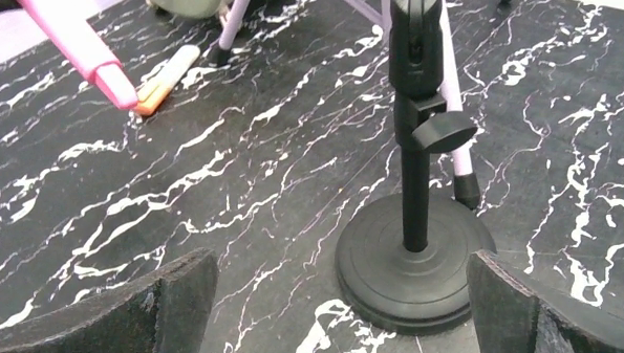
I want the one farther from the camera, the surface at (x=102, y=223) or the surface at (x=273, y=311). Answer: The surface at (x=102, y=223) is further.
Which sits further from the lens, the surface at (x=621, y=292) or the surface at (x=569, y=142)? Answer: That's the surface at (x=569, y=142).
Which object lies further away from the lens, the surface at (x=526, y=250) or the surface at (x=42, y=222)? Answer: The surface at (x=42, y=222).
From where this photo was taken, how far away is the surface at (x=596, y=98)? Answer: Around 40.5 cm.
